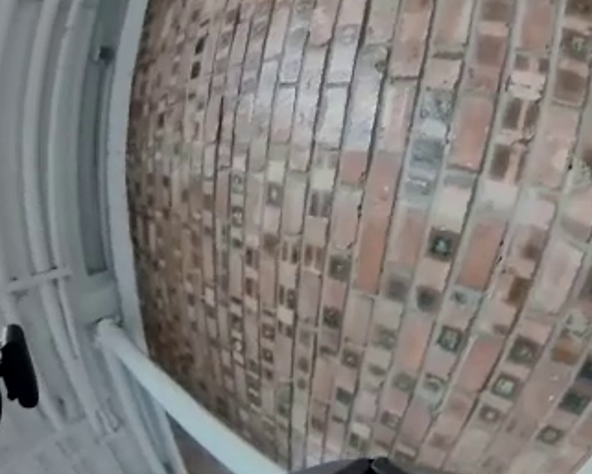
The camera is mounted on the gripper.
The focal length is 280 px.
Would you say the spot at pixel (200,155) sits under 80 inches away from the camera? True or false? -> true
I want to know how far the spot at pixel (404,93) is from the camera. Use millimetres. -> The camera is 502 millimetres from the spot at pixel (404,93).
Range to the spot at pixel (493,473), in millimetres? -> The spot at pixel (493,473) sits about 381 millimetres away.
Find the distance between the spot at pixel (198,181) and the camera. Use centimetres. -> About 95.2 centimetres.
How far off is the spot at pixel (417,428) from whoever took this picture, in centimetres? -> 51.4 centimetres, roughly.
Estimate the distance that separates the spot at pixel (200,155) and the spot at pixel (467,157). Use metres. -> I'd say 0.777 metres.
